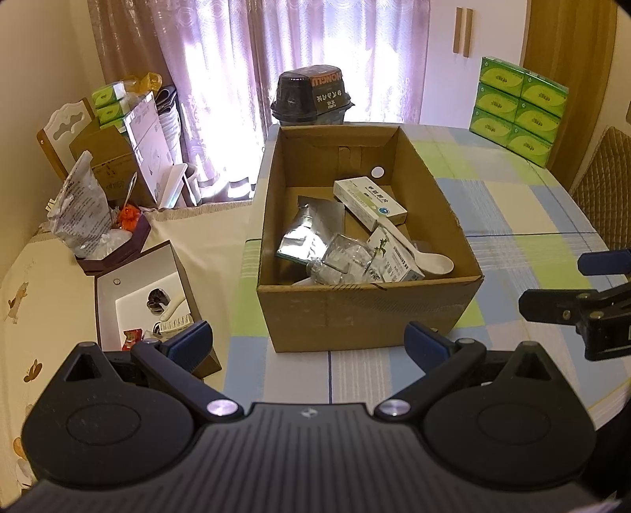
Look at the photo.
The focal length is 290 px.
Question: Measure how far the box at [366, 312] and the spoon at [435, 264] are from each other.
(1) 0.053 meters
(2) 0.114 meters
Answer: 2

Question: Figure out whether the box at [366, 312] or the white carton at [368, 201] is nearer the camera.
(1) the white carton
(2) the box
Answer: 2

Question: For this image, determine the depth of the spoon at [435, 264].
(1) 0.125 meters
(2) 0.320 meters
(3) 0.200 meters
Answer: 2

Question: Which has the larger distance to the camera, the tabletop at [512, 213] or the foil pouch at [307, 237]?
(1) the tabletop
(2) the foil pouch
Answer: 1

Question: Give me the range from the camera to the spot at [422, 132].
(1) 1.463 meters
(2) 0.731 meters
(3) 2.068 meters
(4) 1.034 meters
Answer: 2

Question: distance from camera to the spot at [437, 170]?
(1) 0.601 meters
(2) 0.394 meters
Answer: 1

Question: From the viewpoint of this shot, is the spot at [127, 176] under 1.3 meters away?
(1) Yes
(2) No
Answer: 1

